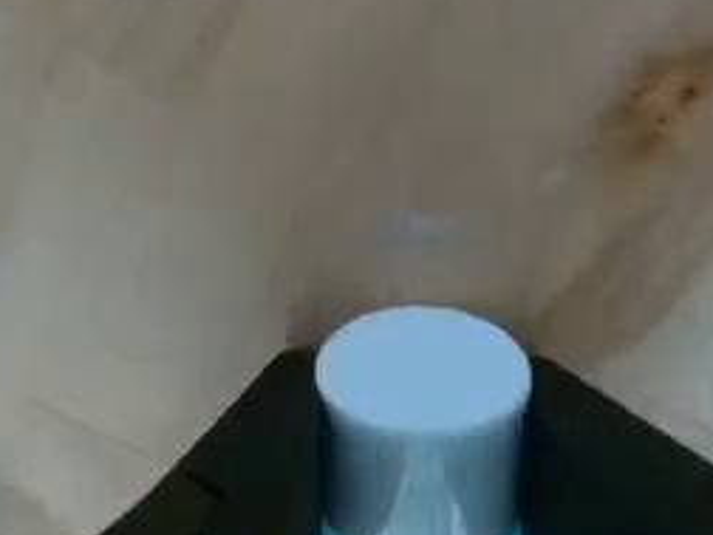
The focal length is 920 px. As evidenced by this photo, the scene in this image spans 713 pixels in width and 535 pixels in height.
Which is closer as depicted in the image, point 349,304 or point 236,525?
point 236,525

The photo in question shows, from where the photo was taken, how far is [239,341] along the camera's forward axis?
10.5 cm

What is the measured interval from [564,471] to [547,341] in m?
0.022

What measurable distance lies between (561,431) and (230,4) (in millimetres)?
51

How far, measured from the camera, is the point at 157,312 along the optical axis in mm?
104

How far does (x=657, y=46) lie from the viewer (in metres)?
0.086

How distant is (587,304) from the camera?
0.332 ft

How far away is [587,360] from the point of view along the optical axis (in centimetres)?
10.5

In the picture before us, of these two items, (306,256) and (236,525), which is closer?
(236,525)

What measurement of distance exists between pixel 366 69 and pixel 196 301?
0.033 m

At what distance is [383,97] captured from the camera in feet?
0.293

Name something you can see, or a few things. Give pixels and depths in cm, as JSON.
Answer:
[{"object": "white cap", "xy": [422, 392], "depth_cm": 9.0}]

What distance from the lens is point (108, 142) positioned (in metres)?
0.093

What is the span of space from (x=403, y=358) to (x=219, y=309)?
0.075ft

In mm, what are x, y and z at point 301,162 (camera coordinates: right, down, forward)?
(-6, -11, 93)

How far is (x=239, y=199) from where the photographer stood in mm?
96

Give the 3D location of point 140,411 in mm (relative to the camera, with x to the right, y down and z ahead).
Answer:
(-26, 17, 111)

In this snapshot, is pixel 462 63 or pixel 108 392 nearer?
pixel 462 63
